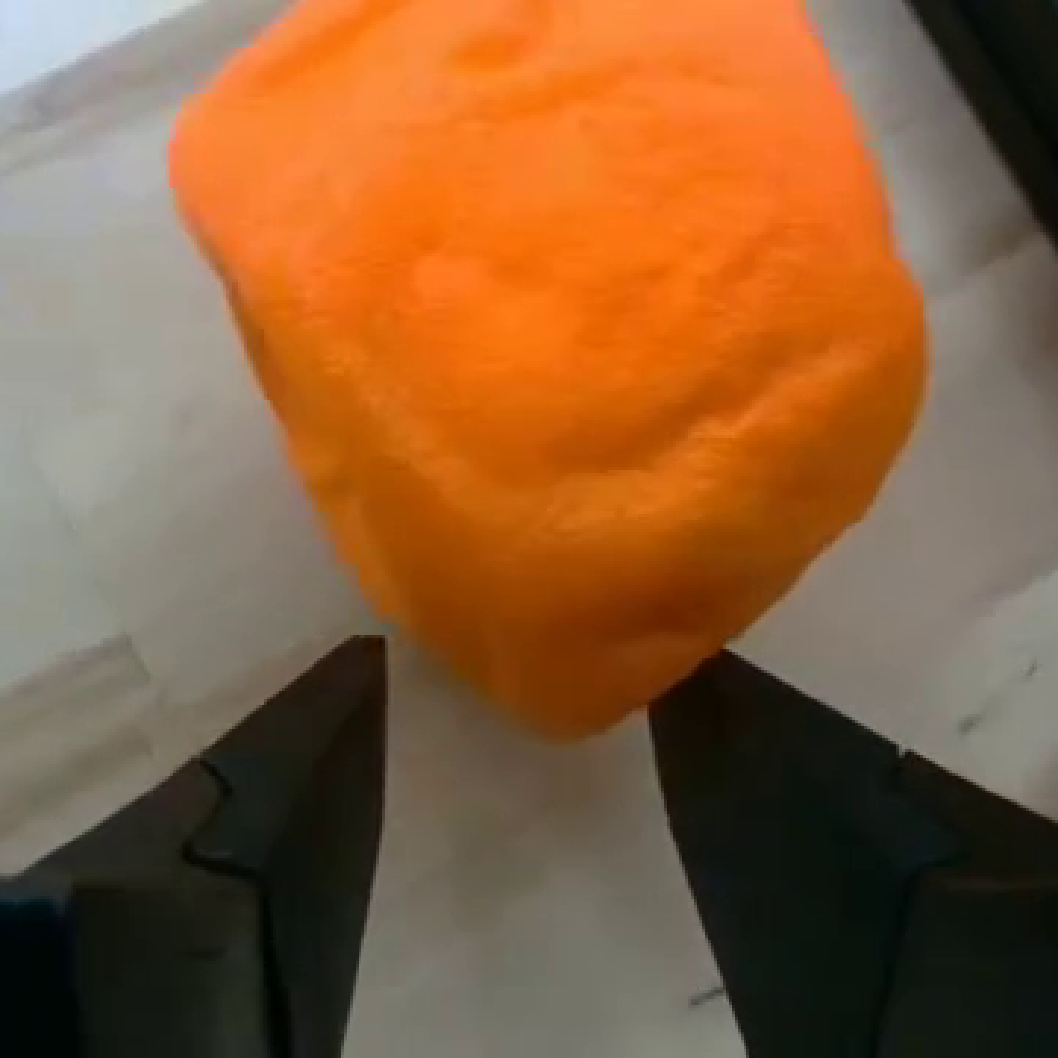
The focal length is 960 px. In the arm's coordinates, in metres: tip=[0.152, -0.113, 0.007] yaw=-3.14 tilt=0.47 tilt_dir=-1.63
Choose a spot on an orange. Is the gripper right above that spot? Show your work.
Orange: pixel (542, 324)
Spot straight below the gripper: (540, 685)
Offset right in the image ≈ -0.005 m
Offset up in the image ≈ 0.029 m
Image right, in the arm's axes = (cos(yaw), sin(yaw)) = (cos(-3.14), sin(-3.14)) = (-1.000, -0.002)
Image up, in the arm's axes = (-sin(yaw), cos(yaw)) = (0.002, -1.000)
Move = offset right * image right + offset up * image up = -0.005 * (-1.000, -0.002) + 0.029 * (0.002, -1.000) = (0.005, -0.029) m
Goal = tip + move = (0.152, -0.113) + (0.005, -0.029) = (0.157, -0.142) m
Distance to move = sqrt(0.005^2 + (-0.029)^2) = 0.029 m
Lined up (within 0.02 m)? 0.029 >= 0.02, so no
